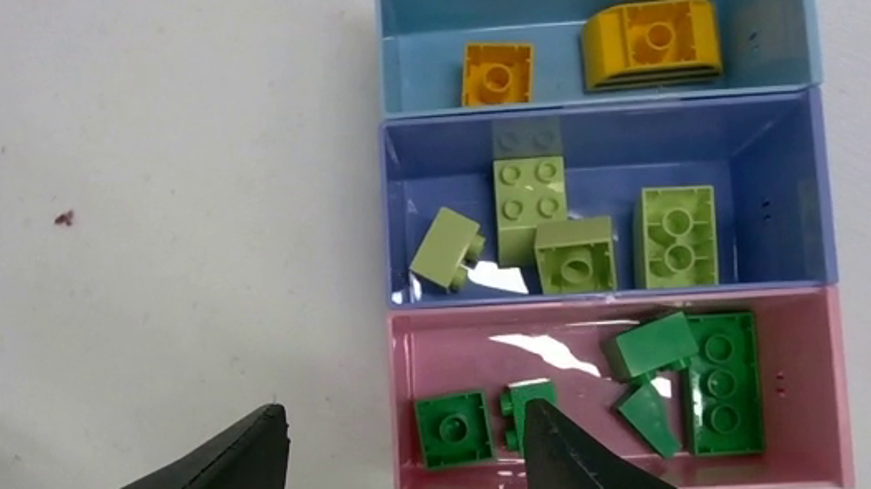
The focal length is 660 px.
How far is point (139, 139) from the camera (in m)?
0.336
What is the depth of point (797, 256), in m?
0.256
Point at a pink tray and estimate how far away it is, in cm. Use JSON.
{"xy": [448, 351], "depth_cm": 31.7}
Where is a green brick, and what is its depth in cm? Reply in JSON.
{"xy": [574, 248], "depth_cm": 28.1}
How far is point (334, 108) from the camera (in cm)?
33.0
